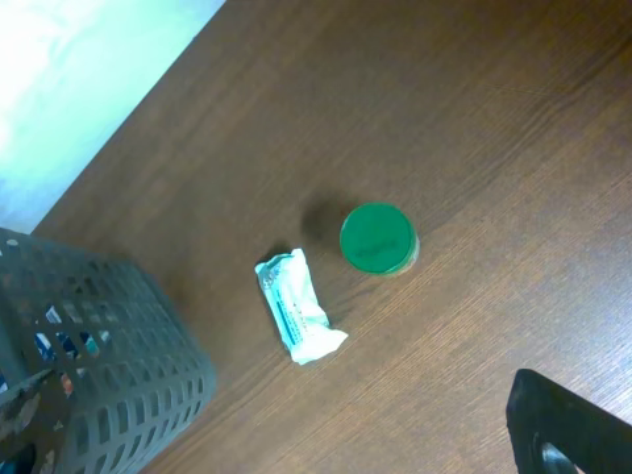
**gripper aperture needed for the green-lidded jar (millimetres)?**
70

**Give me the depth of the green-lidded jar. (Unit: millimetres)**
389

